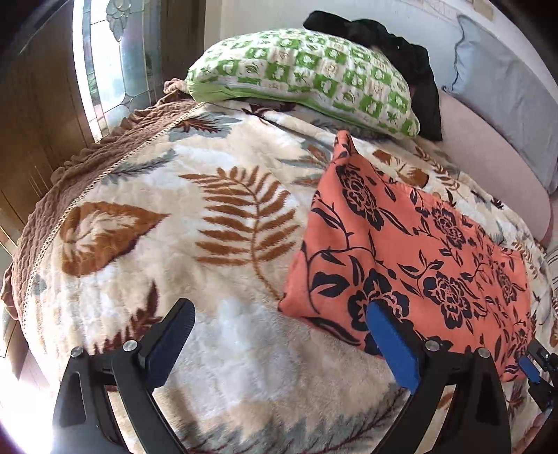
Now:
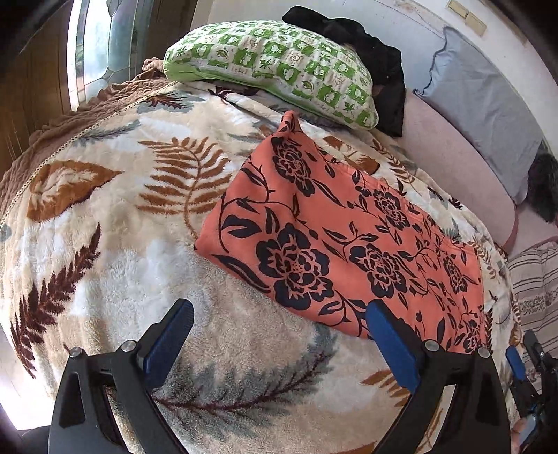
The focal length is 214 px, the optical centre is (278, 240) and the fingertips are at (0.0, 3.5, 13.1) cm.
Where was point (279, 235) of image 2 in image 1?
[365, 284]
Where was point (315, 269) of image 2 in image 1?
[396, 311]
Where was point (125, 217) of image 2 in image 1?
[185, 273]
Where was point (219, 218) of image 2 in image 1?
[306, 277]
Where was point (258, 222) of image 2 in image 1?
[346, 275]
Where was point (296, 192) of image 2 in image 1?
[369, 229]
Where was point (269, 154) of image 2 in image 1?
[337, 188]
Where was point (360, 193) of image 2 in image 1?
[421, 214]
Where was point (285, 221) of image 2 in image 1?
[368, 267]
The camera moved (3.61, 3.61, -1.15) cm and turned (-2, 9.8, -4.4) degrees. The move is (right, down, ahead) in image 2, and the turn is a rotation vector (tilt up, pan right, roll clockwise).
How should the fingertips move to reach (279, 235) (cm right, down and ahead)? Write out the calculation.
In image 1: (365, 284)
Lens distortion: too large to triangulate
Depth by eye ≈ 17.2 cm
Right of the camera = (x - centre x) × depth / focal length = (279 - 278) × 17.2 / 214 = 0.1 cm
Down from the camera = (y - centre y) × depth / focal length = (235 - 240) × 17.2 / 214 = -0.4 cm
Offset = (right, down, depth) - fingertips = (0.1, -0.4, 17.2) - (0.0, 3.5, 13.1) = (0.1, -3.9, 4.1) cm
If I closed now, would that point be between the fingertips? no
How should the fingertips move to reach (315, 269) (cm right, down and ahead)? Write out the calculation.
In image 1: (396, 311)
Lens distortion: too large to triangulate
Depth by eye ≈ 18.0 cm
Right of the camera = (x - centre x) × depth / focal length = (315 - 278) × 18.0 / 214 = 3.1 cm
Down from the camera = (y - centre y) × depth / focal length = (269 - 240) × 18.0 / 214 = 2.4 cm
Offset = (right, down, depth) - fingertips = (3.1, 2.4, 18.0) - (0.0, 3.5, 13.1) = (3.1, -1.1, 4.9) cm
If I closed now, would that point be between the fingertips? no
